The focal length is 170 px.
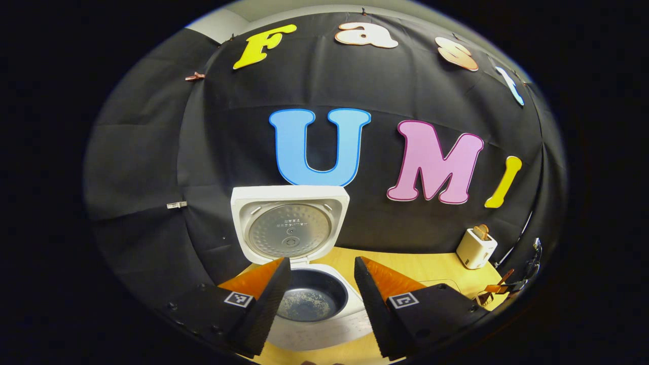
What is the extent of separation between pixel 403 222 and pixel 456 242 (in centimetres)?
35.0

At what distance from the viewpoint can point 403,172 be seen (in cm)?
47.9

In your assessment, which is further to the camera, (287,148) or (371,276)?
(287,148)

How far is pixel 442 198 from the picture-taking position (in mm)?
475

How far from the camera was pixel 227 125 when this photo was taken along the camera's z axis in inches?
21.58

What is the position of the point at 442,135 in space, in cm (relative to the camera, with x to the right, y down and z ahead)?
(37.9, -19.0, 39.4)

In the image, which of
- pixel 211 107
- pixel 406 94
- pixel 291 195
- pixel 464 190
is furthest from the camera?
pixel 211 107

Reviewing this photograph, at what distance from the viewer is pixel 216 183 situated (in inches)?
25.62

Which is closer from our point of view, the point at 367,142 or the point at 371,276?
the point at 371,276

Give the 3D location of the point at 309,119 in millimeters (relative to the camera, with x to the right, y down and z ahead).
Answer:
(-48, -250, 479)

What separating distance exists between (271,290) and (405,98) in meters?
0.575

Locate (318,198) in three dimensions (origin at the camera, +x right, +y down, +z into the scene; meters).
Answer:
(-0.012, 0.024, 0.314)

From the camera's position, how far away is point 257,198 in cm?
26.5

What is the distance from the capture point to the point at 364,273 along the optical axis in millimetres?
108

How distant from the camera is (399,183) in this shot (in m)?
0.496

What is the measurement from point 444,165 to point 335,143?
0.377m

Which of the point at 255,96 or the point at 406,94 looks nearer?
the point at 406,94

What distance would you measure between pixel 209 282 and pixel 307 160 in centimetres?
88.5

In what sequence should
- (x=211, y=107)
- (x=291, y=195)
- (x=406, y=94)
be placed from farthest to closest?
1. (x=211, y=107)
2. (x=406, y=94)
3. (x=291, y=195)

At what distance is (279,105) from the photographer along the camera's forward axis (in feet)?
1.574

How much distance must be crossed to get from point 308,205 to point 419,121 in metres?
0.429

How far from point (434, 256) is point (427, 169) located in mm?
516

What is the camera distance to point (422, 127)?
15.86 inches
